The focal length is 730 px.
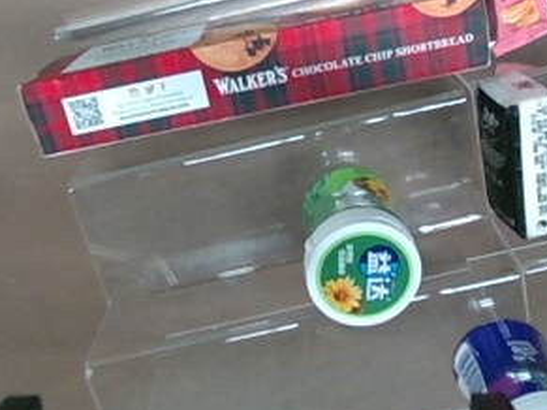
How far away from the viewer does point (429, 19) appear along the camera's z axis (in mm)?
354

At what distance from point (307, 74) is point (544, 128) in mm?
119

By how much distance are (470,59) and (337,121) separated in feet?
0.415

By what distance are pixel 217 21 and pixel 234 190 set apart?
0.380 ft

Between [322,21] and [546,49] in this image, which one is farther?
[546,49]

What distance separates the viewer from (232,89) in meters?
0.368

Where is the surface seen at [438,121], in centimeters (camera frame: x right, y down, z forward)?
(11.0, -5.6, 47.5)

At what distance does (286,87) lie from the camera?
1.206 feet

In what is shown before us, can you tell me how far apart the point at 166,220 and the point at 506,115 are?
25.2 centimetres

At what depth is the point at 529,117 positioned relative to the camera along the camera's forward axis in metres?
0.339

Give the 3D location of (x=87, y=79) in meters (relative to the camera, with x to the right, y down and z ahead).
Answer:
(-0.093, -0.063, 0.365)

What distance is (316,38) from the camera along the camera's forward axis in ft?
1.173

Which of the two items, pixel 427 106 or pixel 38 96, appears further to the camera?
pixel 427 106

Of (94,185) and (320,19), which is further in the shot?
(94,185)

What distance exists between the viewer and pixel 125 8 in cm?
46.2

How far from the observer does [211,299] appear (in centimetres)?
52.3

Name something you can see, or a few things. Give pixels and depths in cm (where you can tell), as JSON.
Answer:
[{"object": "blue-capped jar", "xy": [534, 395], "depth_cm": 30.9}, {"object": "red biscuit box", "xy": [262, 72], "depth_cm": 36.5}, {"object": "green-lidded jar", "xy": [363, 260], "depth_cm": 33.7}, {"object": "clear acrylic shelf", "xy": [262, 395]}]

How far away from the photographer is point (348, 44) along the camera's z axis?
359mm
